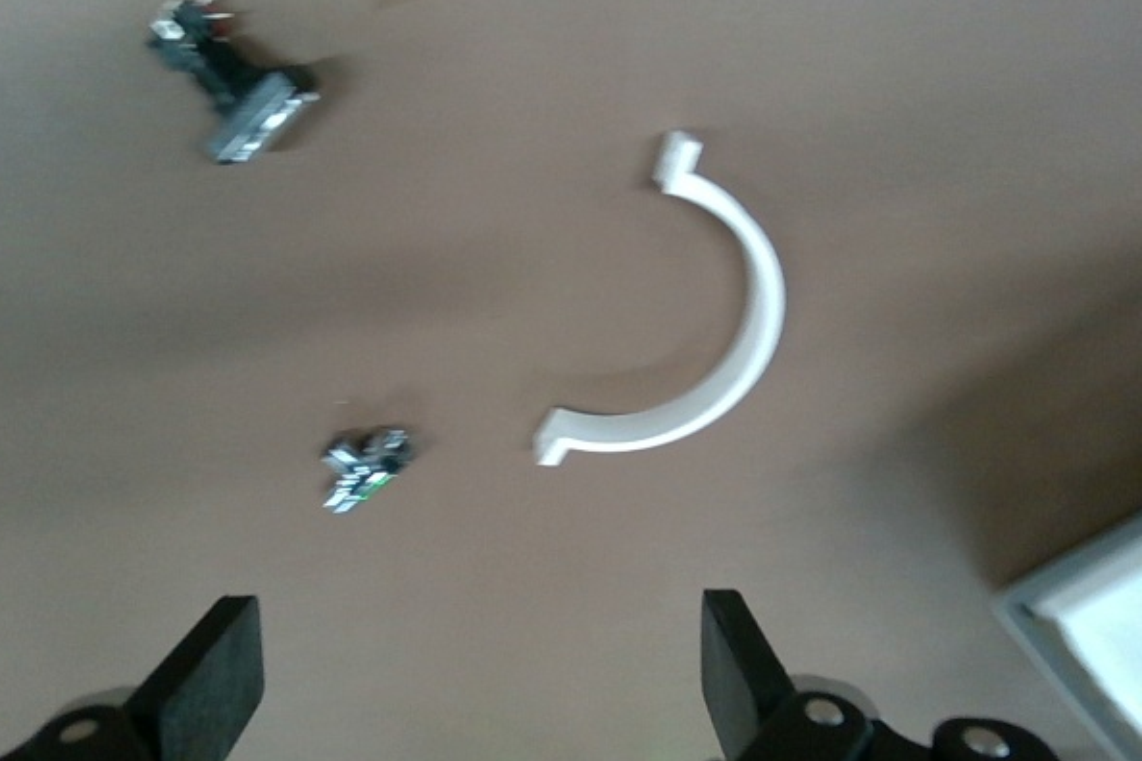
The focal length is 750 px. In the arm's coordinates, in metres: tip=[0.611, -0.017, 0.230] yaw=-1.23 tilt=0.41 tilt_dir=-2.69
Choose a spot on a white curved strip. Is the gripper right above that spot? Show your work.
White curved strip: at (568, 429)
Going straight down, the gripper lands at: (487, 227)
Gap right in the picture: about 0.039 m
Gap up in the picture: about -0.115 m
Picture right, in the arm's axes = (cos(yaw), sin(yaw)) = (cos(-1.23), sin(-1.23)) = (0.334, -0.942)
Picture up, in the arm's axes = (-sin(yaw), cos(yaw)) = (0.942, 0.334)
Move = gap right * picture right + gap up * picture up = 0.039 * (0.334, -0.942) + (-0.115) * (0.942, 0.334) = (-0.095, -0.075) m
Goal = tip + move = (0.611, -0.017) + (-0.095, -0.075) = (0.516, -0.092) m
Distance to move = sqrt((-0.095)^2 + (-0.075)^2) = 0.121 m
Lined up (within 0.02 m)? 0.121 >= 0.02, so no
